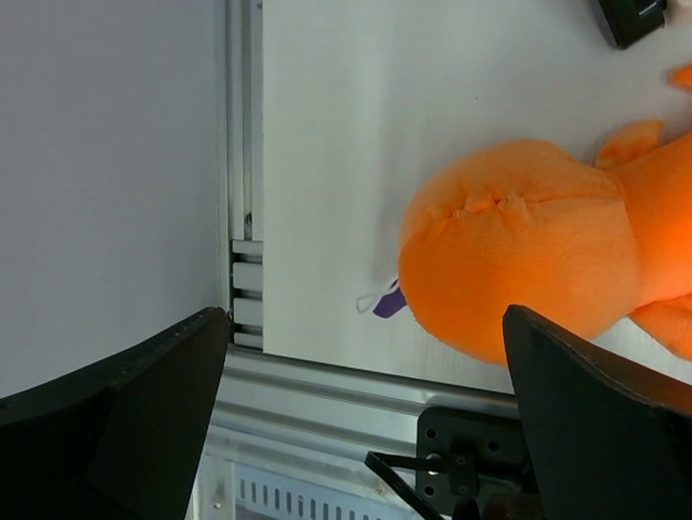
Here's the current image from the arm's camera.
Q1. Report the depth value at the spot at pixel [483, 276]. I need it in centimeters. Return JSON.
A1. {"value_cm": 20.5}

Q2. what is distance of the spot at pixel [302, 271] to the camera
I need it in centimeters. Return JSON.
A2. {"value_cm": 35.8}

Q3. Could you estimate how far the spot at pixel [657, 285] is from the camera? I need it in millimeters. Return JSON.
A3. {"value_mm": 202}

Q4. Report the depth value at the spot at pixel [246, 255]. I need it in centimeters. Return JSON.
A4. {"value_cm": 40.3}

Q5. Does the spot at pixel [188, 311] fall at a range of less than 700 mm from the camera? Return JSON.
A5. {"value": true}

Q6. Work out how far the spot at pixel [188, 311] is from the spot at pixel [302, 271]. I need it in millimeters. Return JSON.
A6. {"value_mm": 127}

